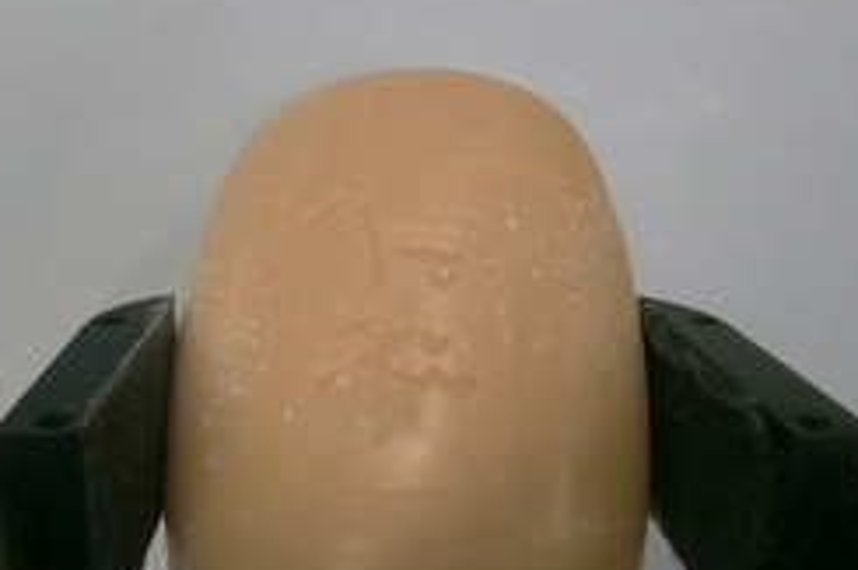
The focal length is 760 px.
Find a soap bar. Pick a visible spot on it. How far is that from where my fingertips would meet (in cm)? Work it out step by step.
Where the fingertips would meet: pixel (384, 338), depth ≈ 10.8 cm
Soap bar: pixel (407, 442), depth ≈ 8.0 cm
Ahead = object depth - fingertip depth = 8.0 - 10.8 = -2.8 cm
Right of the fingertips ≈ 0.1 cm
Down from the fingertips ≈ 1.2 cm
Total distance = √(ahead² + right² + down²) = √((-2.8)² + 0.1² + 1.2²) = 3.0 cm
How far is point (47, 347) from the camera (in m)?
0.145
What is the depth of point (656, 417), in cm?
9.7
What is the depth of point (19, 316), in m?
0.146
